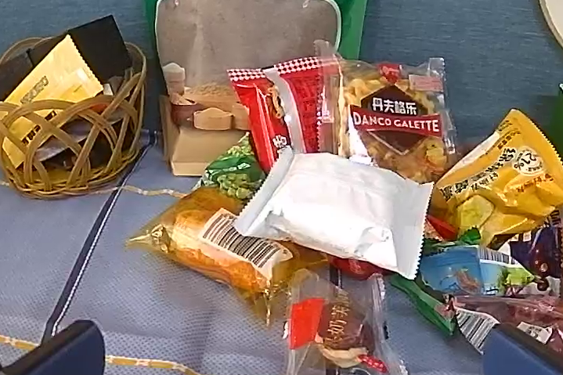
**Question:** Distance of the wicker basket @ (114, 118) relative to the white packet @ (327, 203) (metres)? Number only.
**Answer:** 0.183

